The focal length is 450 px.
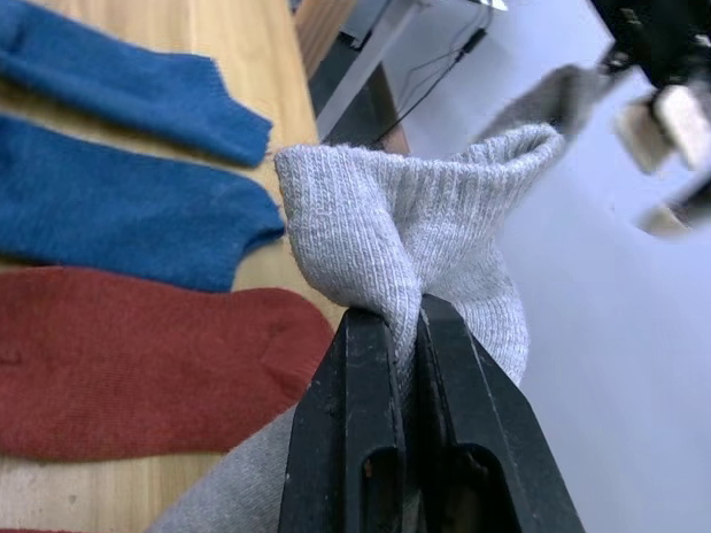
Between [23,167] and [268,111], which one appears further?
[268,111]

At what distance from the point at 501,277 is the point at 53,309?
18.6 cm

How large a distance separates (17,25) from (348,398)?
12.11 inches

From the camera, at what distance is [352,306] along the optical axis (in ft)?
0.30

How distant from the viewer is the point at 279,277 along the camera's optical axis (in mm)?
289

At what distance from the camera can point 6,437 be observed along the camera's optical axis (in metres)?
0.17

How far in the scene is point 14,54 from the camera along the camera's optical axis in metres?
0.25

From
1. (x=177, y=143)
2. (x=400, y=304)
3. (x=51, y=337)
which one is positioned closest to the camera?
(x=400, y=304)

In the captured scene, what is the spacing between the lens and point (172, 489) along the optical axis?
0.623ft

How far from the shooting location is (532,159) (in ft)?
0.35

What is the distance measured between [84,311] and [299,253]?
15.5 centimetres

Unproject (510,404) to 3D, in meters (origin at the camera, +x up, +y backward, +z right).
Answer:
(-0.020, -0.065, 0.023)

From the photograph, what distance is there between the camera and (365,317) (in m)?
0.08

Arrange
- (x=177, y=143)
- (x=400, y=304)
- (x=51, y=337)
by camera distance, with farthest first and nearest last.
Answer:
(x=177, y=143)
(x=51, y=337)
(x=400, y=304)

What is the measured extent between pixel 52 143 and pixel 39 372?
124 mm

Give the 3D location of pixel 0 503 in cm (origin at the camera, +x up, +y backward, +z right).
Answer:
(-8.4, -15.8, -12.5)

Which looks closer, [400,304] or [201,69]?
[400,304]

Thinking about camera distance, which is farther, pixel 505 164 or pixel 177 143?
pixel 177 143

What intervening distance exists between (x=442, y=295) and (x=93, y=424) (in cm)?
15.7

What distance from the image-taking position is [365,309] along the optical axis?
0.09 metres

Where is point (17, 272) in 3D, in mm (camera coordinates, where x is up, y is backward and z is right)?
(-3, -193, -147)

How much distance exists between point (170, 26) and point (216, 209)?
0.574ft

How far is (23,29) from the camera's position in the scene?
253 mm
